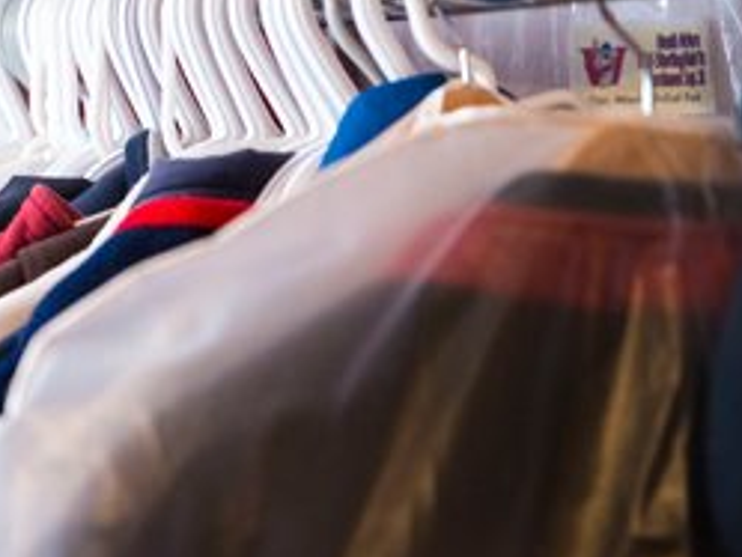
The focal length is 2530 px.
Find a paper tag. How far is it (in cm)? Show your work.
Position in the image: (624, 72)
Edge pixels: (573, 61), (710, 69)
Apparent span = sqrt((710 - 573)^2 + (69 - 61)^2) = 137 px
Physical span: about 8.2 cm
Depth = focal length * physical span / apparent span = 2530 * 8.2 / 137 = 151.4 cm
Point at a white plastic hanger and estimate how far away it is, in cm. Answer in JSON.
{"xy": [305, 31], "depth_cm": 139.5}
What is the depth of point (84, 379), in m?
1.166
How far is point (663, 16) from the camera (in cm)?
150.6
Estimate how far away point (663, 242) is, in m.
1.249
